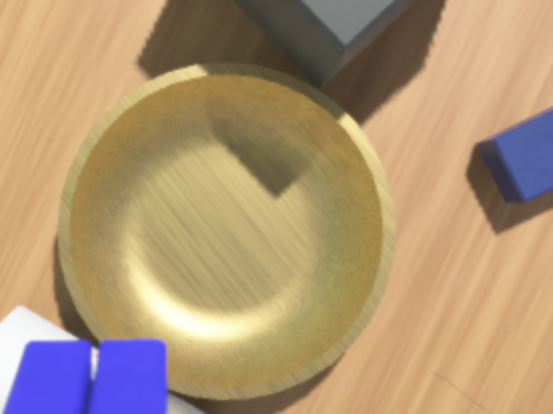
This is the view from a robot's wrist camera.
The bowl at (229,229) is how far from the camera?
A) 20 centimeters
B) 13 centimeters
A) 20 centimeters
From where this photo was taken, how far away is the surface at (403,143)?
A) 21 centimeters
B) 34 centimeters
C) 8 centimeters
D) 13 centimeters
A) 21 centimeters
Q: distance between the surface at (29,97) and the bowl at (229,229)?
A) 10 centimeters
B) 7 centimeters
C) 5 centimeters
B) 7 centimeters
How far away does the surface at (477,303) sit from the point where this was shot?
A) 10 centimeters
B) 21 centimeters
B) 21 centimeters
